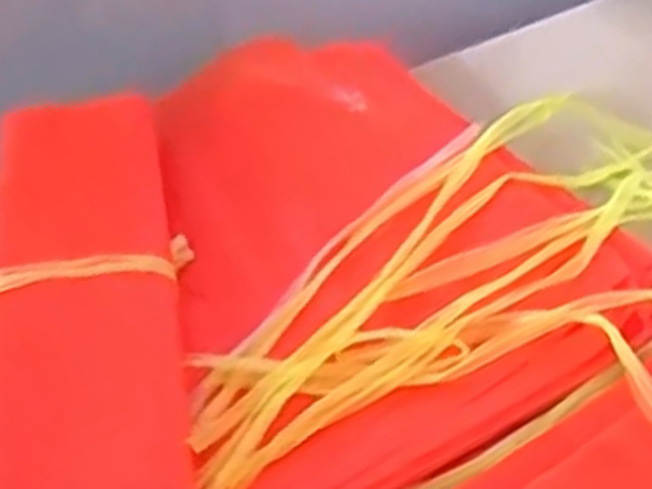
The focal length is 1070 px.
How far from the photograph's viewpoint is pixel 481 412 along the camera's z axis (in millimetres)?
635

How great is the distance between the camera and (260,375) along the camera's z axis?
656mm

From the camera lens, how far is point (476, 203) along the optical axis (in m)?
0.73

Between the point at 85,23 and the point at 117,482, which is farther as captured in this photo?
the point at 85,23

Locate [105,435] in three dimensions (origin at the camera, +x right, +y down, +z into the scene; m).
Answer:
(-0.119, 0.103, 0.583)

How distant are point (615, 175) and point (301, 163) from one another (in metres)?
0.23

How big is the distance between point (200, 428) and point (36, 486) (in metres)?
0.10

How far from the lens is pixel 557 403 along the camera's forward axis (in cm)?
64.1

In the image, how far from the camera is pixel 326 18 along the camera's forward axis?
100.9 cm

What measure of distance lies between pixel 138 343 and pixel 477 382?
20.4 cm

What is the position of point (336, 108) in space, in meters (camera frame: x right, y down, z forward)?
(0.008, -0.104, 0.832)

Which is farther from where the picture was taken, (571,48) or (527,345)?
(571,48)

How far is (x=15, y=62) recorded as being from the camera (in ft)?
3.17

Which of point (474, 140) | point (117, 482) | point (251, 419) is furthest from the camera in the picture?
point (474, 140)

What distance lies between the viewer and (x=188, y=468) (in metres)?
0.60

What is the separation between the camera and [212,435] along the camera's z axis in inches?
24.64

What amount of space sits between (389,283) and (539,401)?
0.403 feet

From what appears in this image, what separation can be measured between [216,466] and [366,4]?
55.2cm

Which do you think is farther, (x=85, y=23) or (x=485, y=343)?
(x=85, y=23)

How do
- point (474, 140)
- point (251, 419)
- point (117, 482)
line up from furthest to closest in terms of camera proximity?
point (474, 140) → point (251, 419) → point (117, 482)

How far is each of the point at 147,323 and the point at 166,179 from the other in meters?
0.17

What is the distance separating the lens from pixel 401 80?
83.1 cm

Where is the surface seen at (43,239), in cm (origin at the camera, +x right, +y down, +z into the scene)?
(-19.8, -0.3, 76.5)
